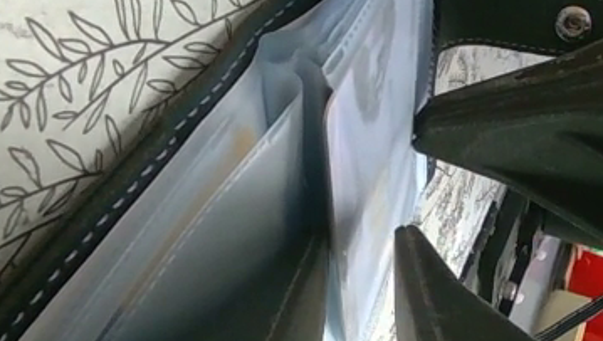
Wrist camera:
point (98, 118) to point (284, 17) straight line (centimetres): 4.2
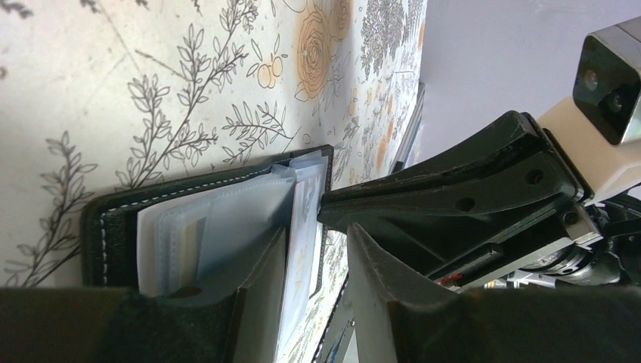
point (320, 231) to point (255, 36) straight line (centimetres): 13.1
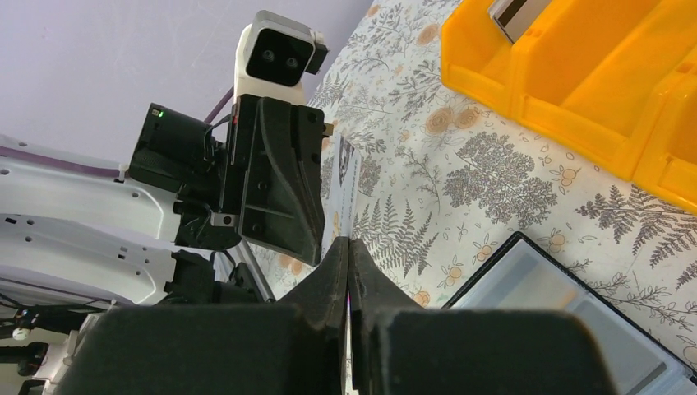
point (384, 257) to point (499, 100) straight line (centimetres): 20.8
